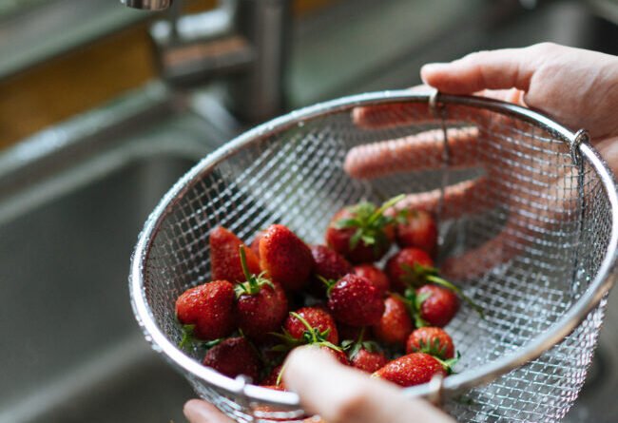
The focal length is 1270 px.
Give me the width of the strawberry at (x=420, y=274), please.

1.8 centimeters.

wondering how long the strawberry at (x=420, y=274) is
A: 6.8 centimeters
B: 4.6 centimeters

B

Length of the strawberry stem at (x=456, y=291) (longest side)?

2.8 centimeters.

